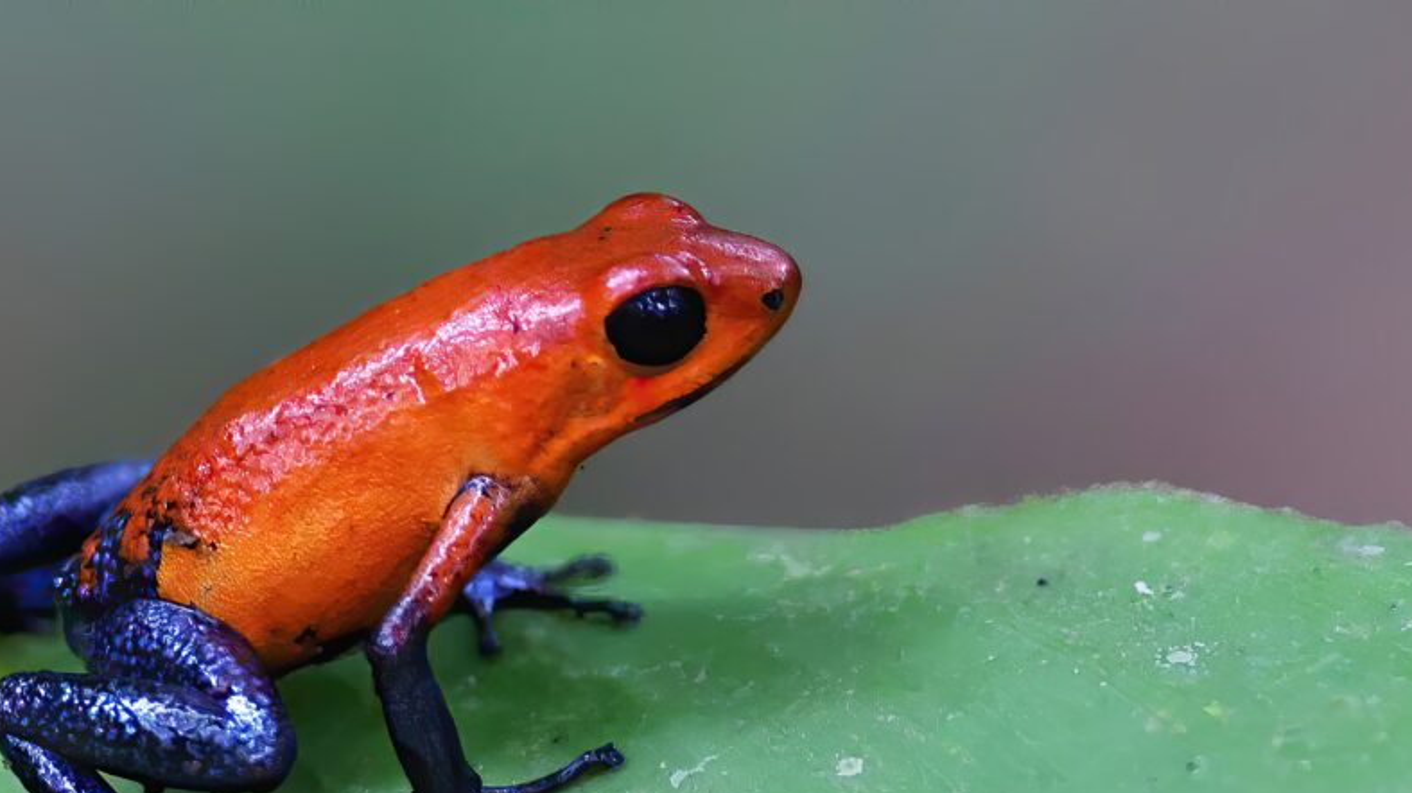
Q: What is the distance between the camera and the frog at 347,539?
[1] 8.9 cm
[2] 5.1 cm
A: 2
